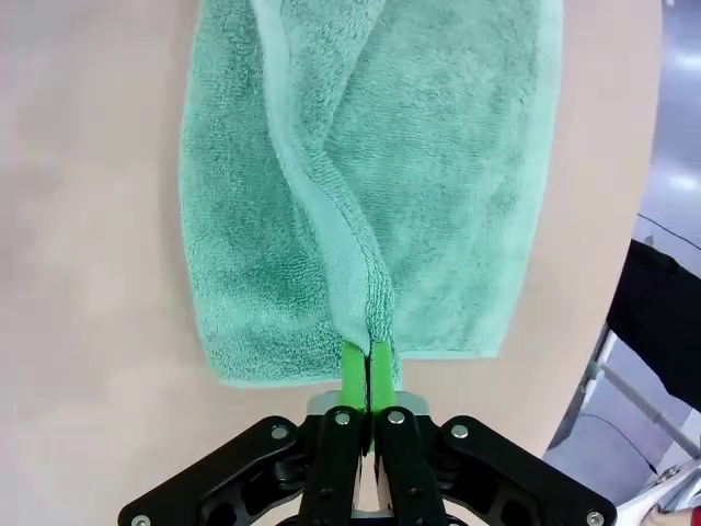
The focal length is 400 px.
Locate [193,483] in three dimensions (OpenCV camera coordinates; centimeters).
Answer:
(-3.9, 5.2, 8.2)

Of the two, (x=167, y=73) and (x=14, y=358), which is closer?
(x=167, y=73)

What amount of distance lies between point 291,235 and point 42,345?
18.2 centimetres

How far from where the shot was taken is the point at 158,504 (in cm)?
7.5

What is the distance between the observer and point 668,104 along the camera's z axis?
46.88 inches

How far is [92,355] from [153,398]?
4.8 cm

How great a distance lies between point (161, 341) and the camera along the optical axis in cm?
21.0

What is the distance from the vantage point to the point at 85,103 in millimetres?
156

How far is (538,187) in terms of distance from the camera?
8.70 inches

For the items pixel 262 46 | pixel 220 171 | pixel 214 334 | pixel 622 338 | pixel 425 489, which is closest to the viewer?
pixel 425 489

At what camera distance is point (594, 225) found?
0.791 feet

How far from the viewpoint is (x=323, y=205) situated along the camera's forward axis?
156 millimetres

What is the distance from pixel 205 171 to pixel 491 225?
6.24 inches

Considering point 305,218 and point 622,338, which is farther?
point 622,338

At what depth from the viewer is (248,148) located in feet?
0.537

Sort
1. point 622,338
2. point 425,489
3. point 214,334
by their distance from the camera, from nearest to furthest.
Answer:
1. point 425,489
2. point 214,334
3. point 622,338

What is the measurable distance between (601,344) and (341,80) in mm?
1869

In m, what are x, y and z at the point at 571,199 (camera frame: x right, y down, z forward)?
(0.143, -0.048, 0.230)

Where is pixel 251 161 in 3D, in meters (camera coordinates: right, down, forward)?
(-0.044, -0.049, 0.166)

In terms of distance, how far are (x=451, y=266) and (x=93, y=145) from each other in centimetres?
20.8

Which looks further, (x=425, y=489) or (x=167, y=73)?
(x=167, y=73)

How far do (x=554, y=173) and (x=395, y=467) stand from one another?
0.208 m

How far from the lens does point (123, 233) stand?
18.4 centimetres
